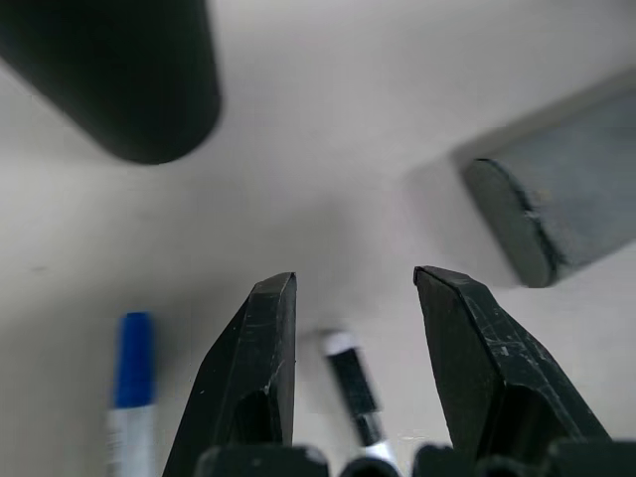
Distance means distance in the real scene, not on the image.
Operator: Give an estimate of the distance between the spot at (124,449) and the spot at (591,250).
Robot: 186 millimetres
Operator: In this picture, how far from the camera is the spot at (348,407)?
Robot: 138 millimetres
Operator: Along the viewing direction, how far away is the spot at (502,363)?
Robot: 64 millimetres
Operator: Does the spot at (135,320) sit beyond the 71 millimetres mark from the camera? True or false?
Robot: True
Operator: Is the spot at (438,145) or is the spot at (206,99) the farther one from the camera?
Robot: The spot at (438,145)
